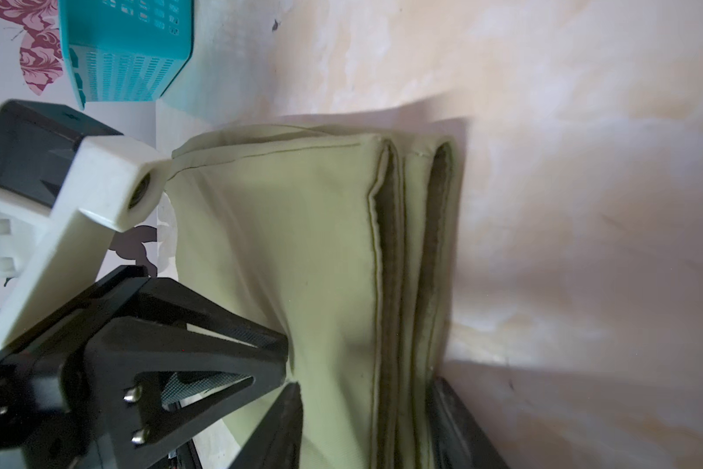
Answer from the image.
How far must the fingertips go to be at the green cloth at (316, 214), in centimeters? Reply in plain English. 6.5cm.
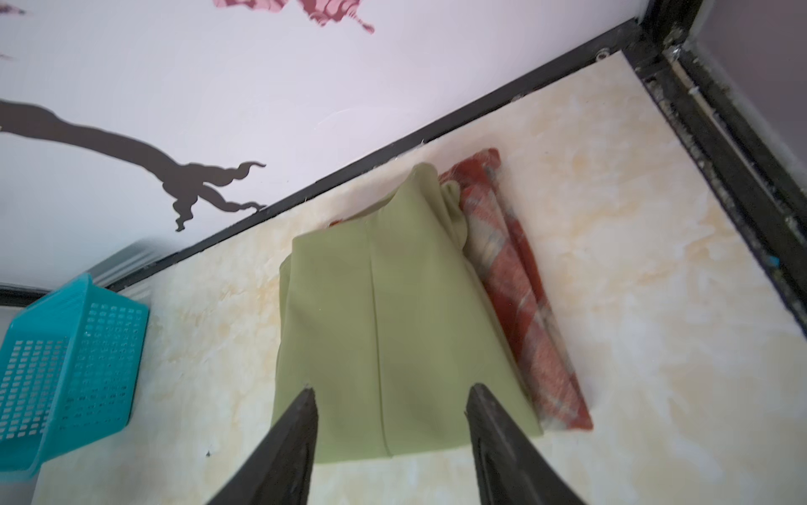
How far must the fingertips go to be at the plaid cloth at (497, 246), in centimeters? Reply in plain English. 16.2cm.
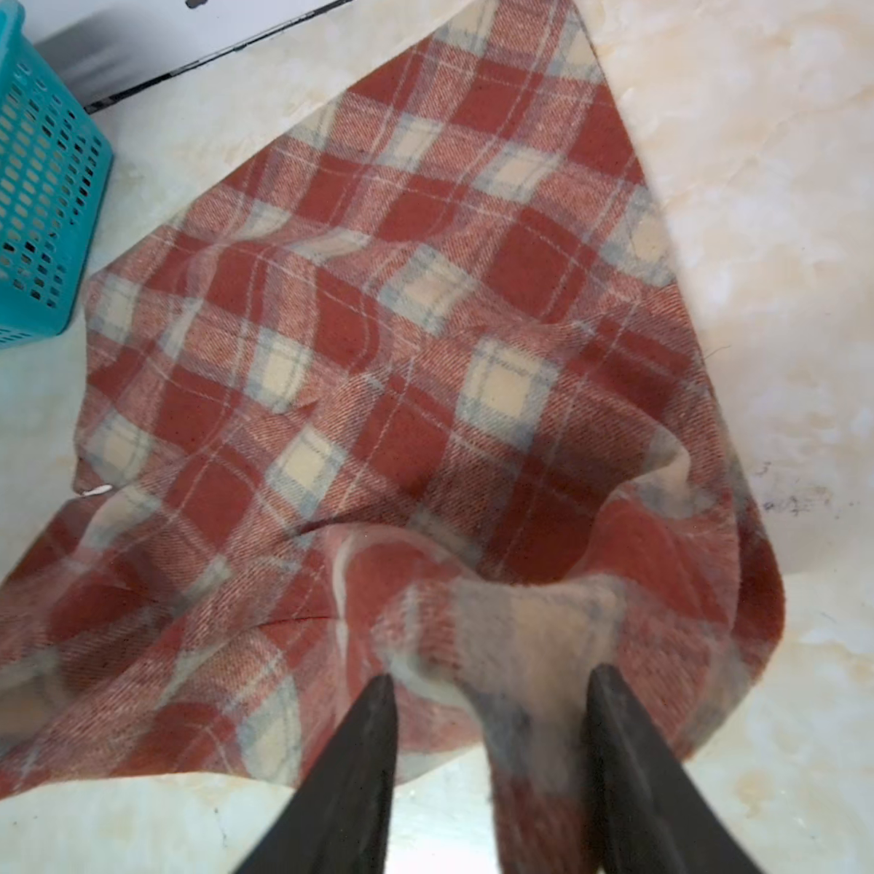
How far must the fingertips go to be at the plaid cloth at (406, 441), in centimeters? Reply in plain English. 17.2cm.
